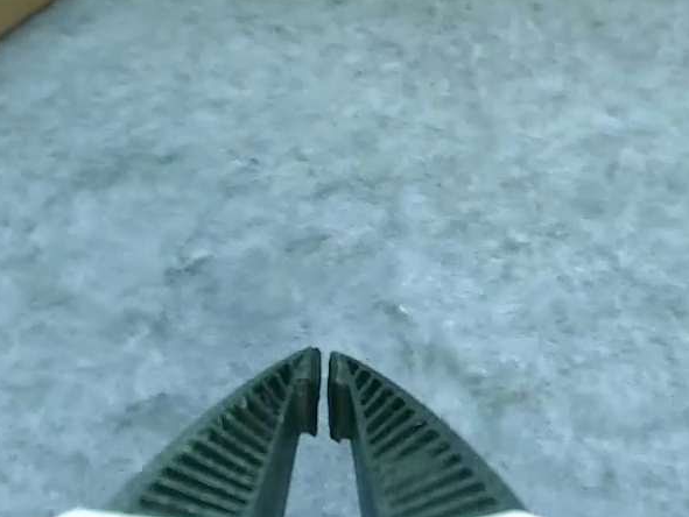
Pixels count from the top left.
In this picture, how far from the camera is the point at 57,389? Depth: 17.3 centimeters.
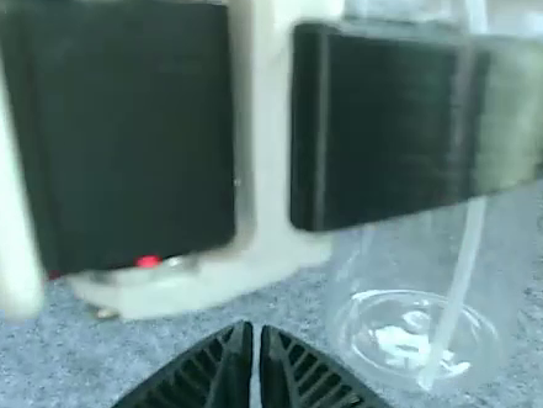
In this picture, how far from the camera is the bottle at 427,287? Depth: 27.0 centimeters.
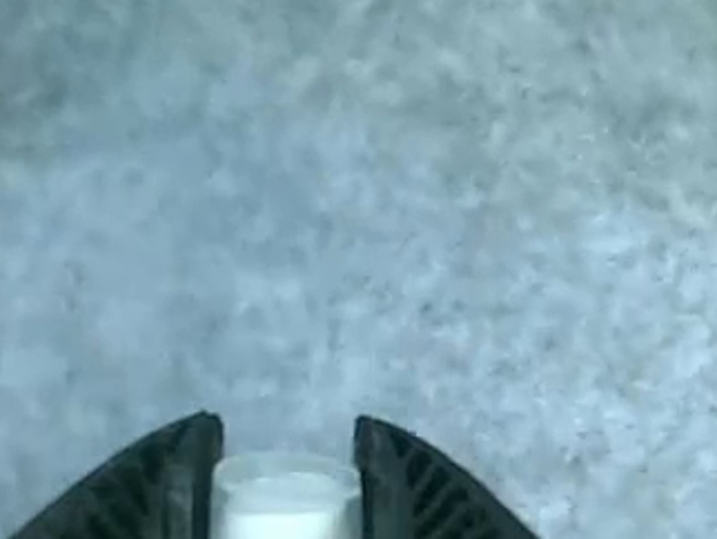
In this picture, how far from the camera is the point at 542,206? Depth: 13.0 centimeters.
